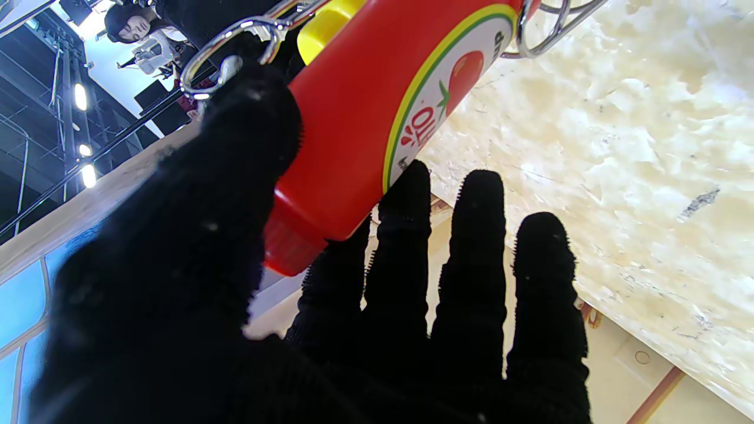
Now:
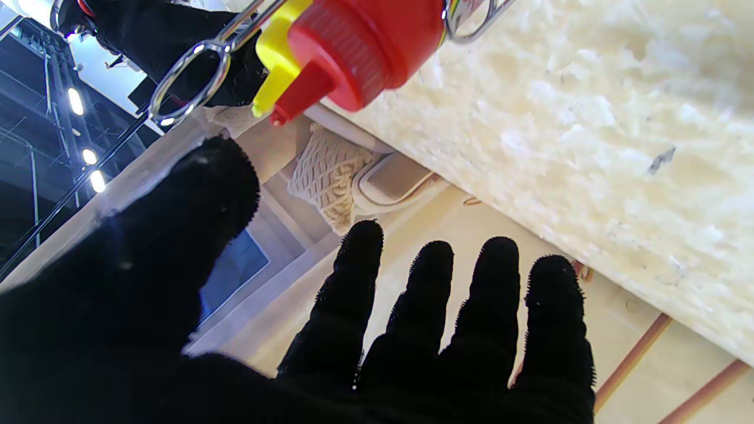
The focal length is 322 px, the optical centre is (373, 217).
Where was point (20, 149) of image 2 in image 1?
[15, 138]
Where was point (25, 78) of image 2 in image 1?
[33, 69]
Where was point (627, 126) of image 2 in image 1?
[667, 163]
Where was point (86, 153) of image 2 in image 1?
[82, 147]
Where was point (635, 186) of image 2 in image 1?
[665, 228]
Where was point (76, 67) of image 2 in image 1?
[87, 64]
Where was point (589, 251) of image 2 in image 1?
[601, 295]
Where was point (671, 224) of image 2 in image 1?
[701, 272]
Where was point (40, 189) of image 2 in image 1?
[28, 178]
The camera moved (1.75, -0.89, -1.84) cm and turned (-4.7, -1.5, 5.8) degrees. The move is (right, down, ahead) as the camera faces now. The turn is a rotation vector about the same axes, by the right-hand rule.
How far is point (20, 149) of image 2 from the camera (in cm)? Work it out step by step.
Match in image 1: (15, 138)
Lens distortion: too large to triangulate
Estimated depth ≈ 273.5 cm
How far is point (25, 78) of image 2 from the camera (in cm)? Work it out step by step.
Match in image 1: (33, 69)
Lens distortion: too large to triangulate
Estimated depth ≈ 314.0 cm
